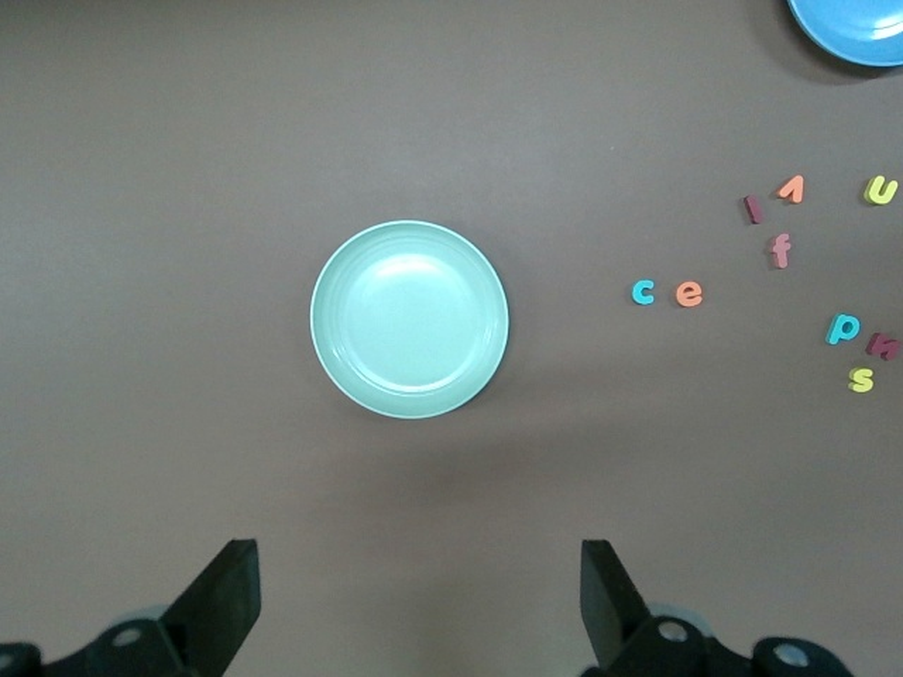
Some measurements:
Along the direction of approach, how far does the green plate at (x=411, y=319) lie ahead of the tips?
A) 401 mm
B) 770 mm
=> A
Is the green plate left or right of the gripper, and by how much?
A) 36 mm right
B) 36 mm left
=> B
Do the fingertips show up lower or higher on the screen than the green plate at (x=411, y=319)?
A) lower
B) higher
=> A
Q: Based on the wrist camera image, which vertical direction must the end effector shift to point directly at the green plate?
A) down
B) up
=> B
